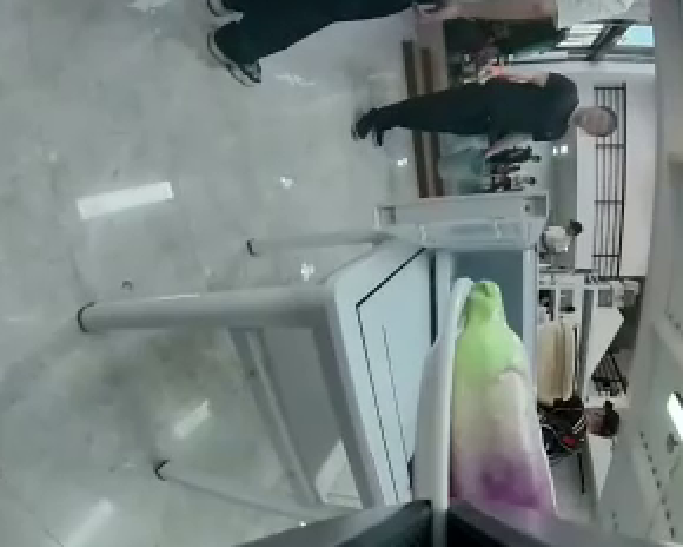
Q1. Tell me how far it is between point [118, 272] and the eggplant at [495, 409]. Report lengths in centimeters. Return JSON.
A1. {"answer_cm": 108.1}

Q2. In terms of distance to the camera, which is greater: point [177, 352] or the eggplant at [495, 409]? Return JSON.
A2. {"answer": "point [177, 352]"}

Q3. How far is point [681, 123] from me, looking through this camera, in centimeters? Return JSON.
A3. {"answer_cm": 246.0}

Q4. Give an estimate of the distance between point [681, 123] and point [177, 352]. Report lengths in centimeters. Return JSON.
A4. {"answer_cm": 441.6}

